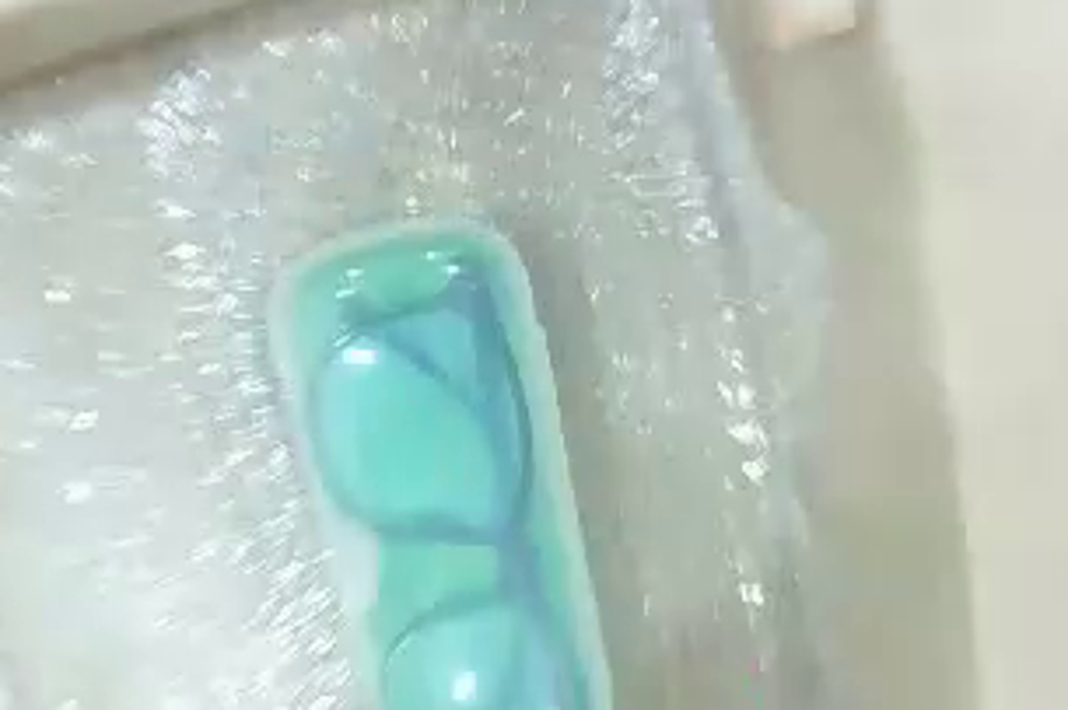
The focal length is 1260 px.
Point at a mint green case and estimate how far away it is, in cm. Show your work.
Location: (449, 533)
Edge pixels: (369, 561), (575, 507)
Apparent span = sqrt((575 - 369)^2 + (561 - 507)^2) = 213 px
Actual span: about 5.0 cm
Distance = focal length * actual span / apparent span = 1260 * 5.0 / 213 = 29.6 cm
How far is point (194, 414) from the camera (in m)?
0.303
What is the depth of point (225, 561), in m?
0.314
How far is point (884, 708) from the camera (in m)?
0.290
